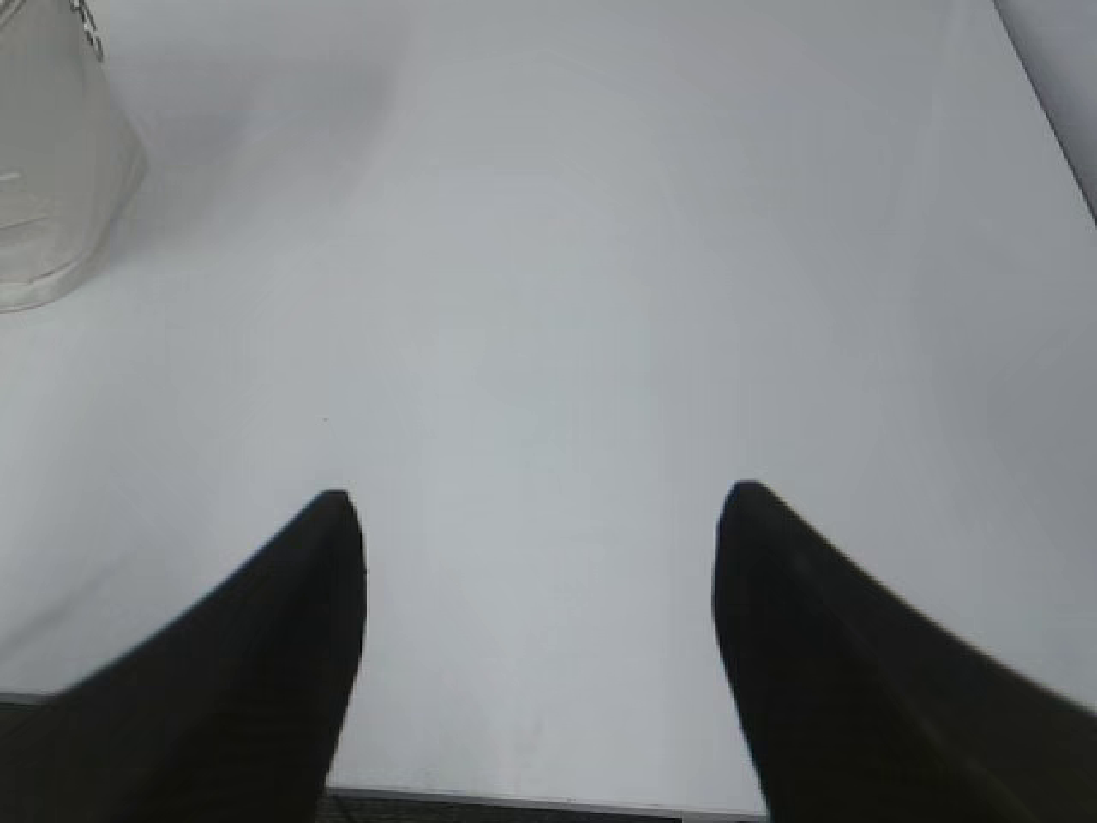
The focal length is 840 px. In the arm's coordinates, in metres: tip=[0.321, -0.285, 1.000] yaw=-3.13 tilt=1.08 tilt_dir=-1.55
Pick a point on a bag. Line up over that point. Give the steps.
Bag: pixel (71, 146)
Where the gripper would land: (553, 813)
Error right in the picture ≈ -0.187 m
Error up in the picture ≈ 0.232 m
Picture right, in the arm's axes = (cos(yaw), sin(yaw)) = (cos(-3.13), sin(-3.13)) = (-1.000, -0.012)
Picture up, in the arm's axes = (-sin(yaw), cos(yaw)) = (0.012, -1.000)
Move = error right × picture right + error up × picture up = -0.187 × (-1.000, -0.012) + 0.232 × (0.012, -1.000) = (0.190, -0.230) m
New position = tip + move = (0.321, -0.285) + (0.190, -0.230) = (0.511, -0.515) m
Distance to move = √(0.190² + (-0.230)²) = 0.298 m
Lined up to begin with (within 0.02 m)? 0.298 ≥ 0.02, so no
